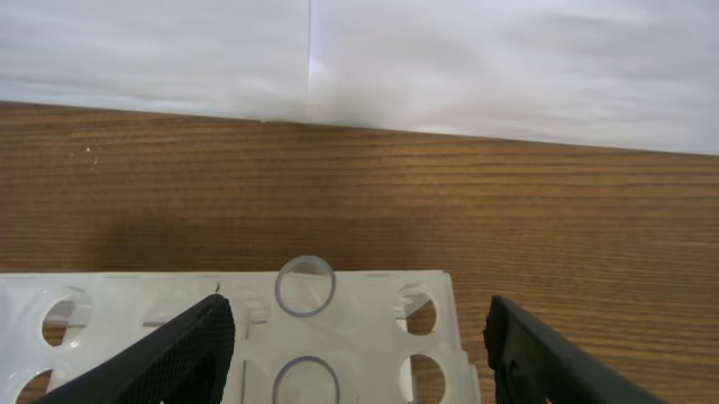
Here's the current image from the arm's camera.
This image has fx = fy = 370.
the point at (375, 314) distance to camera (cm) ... 13.3
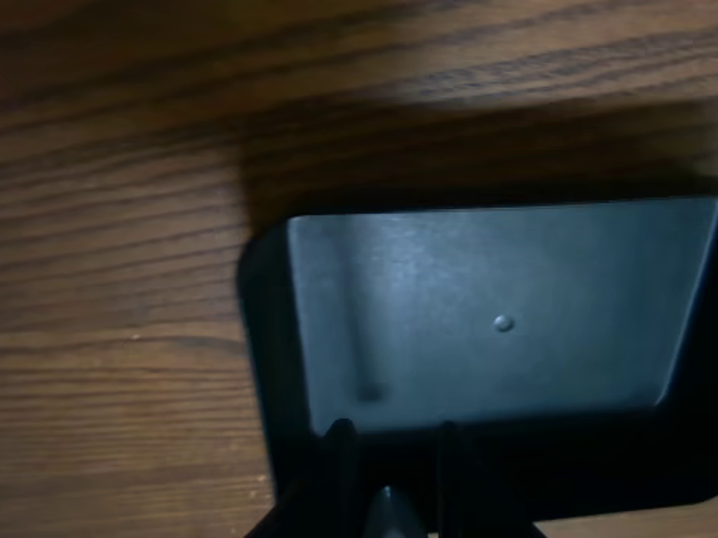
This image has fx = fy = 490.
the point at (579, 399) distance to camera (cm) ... 20.6
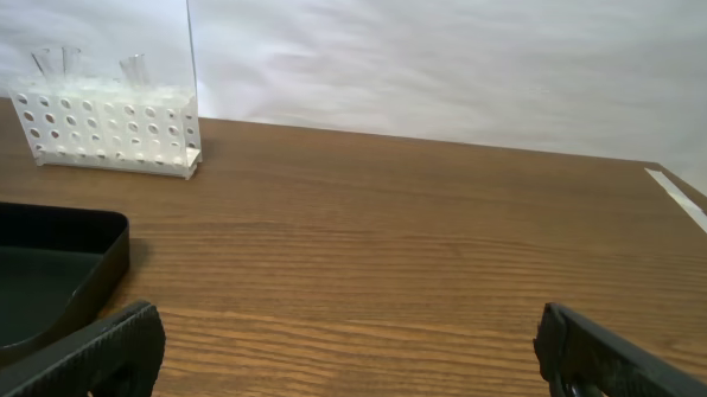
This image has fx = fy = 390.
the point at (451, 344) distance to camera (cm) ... 30.0
